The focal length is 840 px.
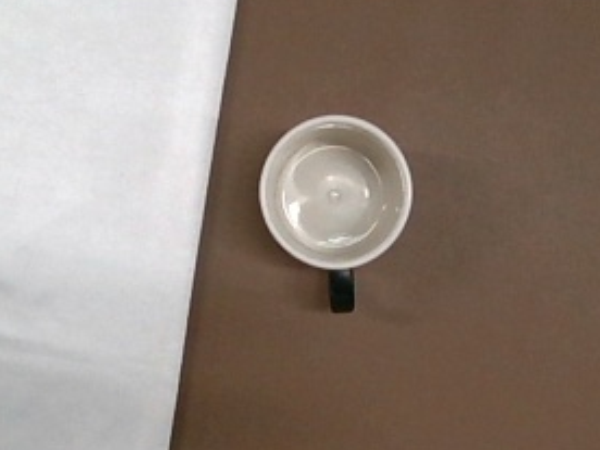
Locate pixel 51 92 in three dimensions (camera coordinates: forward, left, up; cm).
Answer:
(61.4, 17.7, 9.3)

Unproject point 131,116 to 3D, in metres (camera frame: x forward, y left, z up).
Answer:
(0.612, 0.120, 0.076)

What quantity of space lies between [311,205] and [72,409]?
0.23 m

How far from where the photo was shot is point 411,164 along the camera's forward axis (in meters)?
0.61

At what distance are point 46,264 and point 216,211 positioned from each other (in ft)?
0.42

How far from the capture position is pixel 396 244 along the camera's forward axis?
60.6cm

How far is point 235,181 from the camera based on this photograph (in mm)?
611

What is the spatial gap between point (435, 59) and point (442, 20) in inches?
1.09

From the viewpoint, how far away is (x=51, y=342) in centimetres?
61.3

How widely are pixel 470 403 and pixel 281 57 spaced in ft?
0.93

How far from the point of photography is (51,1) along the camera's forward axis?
2.012 ft

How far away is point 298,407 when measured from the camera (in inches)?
23.92

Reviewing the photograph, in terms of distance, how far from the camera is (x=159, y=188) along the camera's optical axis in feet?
2.01

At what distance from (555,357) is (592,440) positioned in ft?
0.22

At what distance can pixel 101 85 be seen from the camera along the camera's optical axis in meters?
0.61

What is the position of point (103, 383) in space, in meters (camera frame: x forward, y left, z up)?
(0.612, 0.143, -0.116)

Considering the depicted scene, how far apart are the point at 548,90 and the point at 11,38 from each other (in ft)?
1.26

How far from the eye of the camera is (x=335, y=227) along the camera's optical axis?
1.977ft
